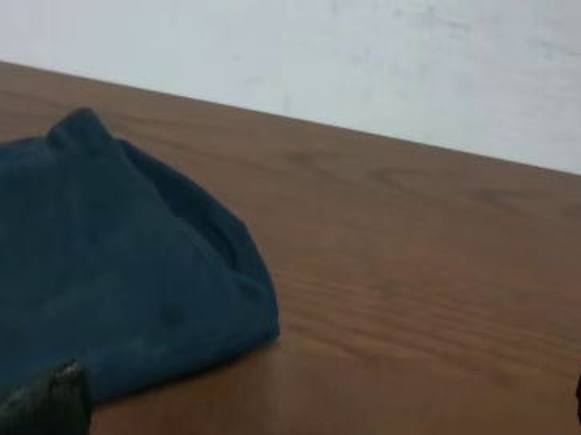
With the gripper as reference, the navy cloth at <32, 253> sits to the left.
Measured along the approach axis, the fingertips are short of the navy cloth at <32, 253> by 0.196 m.
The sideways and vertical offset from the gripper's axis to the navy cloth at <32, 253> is 0.184 m to the left and 0.095 m down.
